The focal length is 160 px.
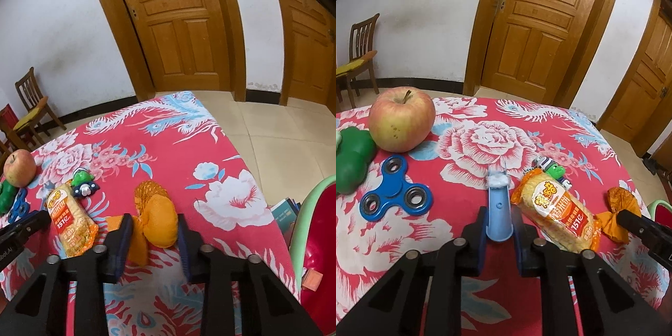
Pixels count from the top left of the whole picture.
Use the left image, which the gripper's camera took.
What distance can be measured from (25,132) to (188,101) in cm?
175.0

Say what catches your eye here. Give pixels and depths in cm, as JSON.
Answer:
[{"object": "crumpled orange wrapper", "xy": [159, 219], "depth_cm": 10.4}]

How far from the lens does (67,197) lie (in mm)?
143

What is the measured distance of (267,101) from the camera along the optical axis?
113.8 cm

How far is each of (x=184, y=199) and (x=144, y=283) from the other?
0.08 m

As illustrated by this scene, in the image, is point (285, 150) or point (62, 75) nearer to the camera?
point (285, 150)

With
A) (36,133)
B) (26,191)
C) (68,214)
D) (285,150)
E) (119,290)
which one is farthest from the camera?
(36,133)

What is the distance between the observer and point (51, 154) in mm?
255

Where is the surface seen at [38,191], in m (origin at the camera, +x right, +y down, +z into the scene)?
(-0.210, 0.035, 0.195)

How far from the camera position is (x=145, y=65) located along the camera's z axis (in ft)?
4.32

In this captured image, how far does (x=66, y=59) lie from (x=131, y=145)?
1.59 meters

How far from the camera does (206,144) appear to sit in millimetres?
181

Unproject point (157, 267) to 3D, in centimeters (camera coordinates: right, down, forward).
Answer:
(-0.7, 7.6, 10.6)

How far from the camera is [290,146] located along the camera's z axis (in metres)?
0.83

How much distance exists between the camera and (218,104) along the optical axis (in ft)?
4.08

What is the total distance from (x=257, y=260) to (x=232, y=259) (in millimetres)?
14

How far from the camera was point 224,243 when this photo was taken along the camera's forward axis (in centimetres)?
10.8

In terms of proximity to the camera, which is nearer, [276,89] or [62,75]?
[276,89]
